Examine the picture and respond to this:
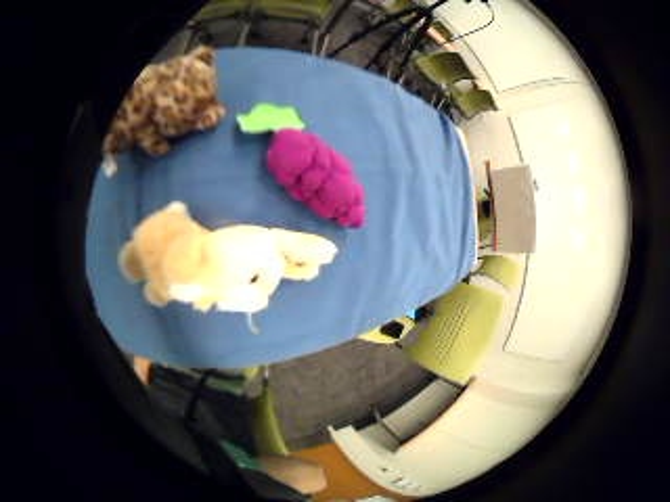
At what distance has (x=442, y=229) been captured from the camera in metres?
0.279

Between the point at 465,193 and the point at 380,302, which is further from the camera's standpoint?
the point at 465,193

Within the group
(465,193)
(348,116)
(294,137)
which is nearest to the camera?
(294,137)

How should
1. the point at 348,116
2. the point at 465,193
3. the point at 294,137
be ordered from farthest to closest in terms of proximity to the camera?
the point at 465,193 → the point at 348,116 → the point at 294,137

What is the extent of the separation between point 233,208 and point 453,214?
1.274 ft

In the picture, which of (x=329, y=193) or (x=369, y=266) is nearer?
(x=329, y=193)

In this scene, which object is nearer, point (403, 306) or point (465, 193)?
point (403, 306)

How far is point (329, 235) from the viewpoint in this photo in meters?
0.176

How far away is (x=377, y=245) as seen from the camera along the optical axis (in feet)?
0.683

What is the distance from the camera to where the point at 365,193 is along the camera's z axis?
0.647ft

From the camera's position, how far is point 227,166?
121mm

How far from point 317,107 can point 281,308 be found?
239 mm

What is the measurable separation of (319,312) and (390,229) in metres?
0.145

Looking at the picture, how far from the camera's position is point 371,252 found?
204 millimetres

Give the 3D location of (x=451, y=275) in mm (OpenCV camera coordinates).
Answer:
(252, 76, 308)

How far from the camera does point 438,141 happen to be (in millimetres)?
270

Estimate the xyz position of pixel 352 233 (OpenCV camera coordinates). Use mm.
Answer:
(15, -10, 190)

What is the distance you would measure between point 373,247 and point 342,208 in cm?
8.1

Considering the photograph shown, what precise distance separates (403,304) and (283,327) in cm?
18.5

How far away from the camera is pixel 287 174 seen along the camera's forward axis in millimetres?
128

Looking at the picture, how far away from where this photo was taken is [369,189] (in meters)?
0.200

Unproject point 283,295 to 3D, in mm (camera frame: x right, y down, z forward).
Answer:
(-57, 56, 151)

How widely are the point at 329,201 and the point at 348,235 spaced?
58 mm
